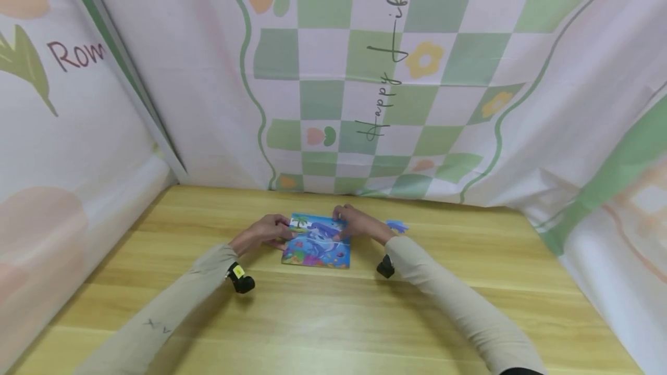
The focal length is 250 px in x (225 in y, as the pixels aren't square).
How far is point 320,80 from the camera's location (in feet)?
1.505

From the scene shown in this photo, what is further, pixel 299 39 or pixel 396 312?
pixel 396 312

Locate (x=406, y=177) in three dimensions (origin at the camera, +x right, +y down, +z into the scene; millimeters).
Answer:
(223, -30, 654)

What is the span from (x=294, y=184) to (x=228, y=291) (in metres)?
0.331

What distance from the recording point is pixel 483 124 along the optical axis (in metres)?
0.516

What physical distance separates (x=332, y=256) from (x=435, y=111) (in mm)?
393

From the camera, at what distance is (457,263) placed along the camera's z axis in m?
0.551

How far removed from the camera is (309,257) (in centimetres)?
54.7

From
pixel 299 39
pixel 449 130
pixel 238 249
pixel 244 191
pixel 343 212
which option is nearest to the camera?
pixel 299 39

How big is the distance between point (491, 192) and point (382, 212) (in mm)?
273

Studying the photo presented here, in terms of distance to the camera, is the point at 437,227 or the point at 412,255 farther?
the point at 437,227

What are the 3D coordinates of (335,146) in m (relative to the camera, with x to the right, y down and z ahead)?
(0.033, -0.103, 0.569)

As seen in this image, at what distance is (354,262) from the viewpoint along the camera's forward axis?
54.4 centimetres

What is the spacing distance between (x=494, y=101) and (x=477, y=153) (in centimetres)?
13.0

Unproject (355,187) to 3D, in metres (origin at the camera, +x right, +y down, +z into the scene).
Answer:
(0.094, -0.001, 0.684)

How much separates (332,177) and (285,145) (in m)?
0.155

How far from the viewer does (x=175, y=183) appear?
737mm

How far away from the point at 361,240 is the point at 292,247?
0.525 ft

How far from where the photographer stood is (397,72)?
0.426 metres

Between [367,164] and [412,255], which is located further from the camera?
[367,164]

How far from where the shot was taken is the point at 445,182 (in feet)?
2.010

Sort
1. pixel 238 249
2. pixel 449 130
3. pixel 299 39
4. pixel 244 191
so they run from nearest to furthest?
1. pixel 299 39
2. pixel 238 249
3. pixel 449 130
4. pixel 244 191

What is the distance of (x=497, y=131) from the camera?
1.702ft
